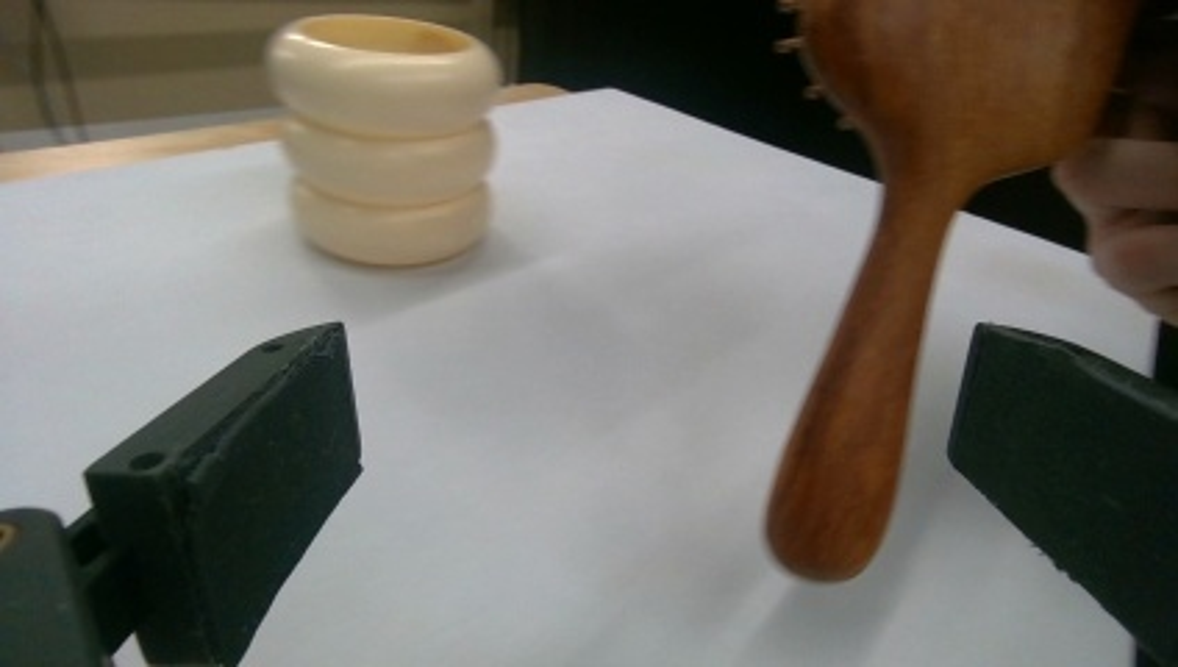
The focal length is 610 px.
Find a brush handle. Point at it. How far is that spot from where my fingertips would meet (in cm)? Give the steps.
Where the fingertips would meet: pixel (640, 373), depth ≈ 11.4 cm
Brush handle: pixel (832, 498), depth ≈ 13.6 cm
Forward = object depth − fingertip depth = 13.6 − 11.4 = 2.2 cm
Right of the fingertips ≈ 4.5 cm
Down from the fingertips ≈ 3.0 cm
Distance = √(forward² + right² + down²) = √(2.2² + 4.5² + 3.0²) = 5.8 cm
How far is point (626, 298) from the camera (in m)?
0.314
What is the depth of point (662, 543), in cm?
19.7
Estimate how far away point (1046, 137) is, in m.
0.147
